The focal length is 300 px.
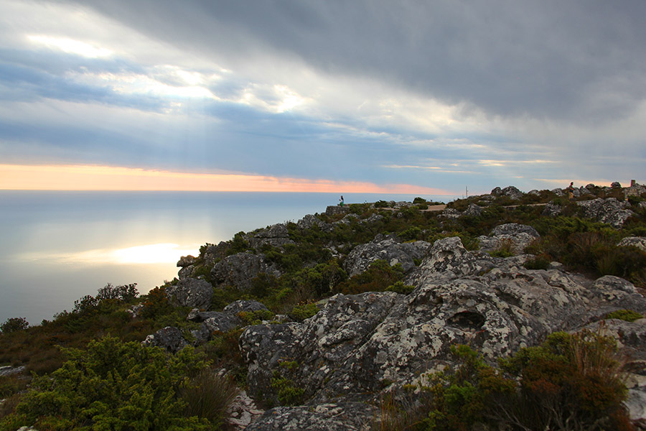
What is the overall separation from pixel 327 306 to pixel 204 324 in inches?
222

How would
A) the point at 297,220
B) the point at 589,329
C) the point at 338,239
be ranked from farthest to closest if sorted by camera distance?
the point at 297,220 → the point at 338,239 → the point at 589,329

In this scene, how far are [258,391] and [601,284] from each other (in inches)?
310

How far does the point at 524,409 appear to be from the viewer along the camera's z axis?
316 centimetres

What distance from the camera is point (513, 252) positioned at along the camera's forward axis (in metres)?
11.5

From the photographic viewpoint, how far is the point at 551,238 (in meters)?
11.4

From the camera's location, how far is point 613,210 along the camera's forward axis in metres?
20.5

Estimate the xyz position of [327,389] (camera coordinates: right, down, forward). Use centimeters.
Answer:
(8, 304, 518)

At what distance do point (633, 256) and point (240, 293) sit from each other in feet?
57.8

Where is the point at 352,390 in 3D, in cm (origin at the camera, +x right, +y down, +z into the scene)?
(48, 291, 494)

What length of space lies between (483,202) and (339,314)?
3102 centimetres

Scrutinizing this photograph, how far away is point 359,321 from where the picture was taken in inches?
261

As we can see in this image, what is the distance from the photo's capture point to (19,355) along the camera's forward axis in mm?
14625

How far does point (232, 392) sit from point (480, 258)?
8.22 metres

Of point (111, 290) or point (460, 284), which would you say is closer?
point (460, 284)

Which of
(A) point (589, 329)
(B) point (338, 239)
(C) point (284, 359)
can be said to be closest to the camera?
(A) point (589, 329)

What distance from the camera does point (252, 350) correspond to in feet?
22.8

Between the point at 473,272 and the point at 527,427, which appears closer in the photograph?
the point at 527,427

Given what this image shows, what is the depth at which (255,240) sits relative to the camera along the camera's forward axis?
2583 centimetres

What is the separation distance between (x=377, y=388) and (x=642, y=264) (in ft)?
26.2

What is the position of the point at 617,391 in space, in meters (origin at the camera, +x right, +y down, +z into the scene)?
(2.89, 1.73, 2.92)

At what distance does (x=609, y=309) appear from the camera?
575 cm

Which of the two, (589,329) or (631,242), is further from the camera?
(631,242)
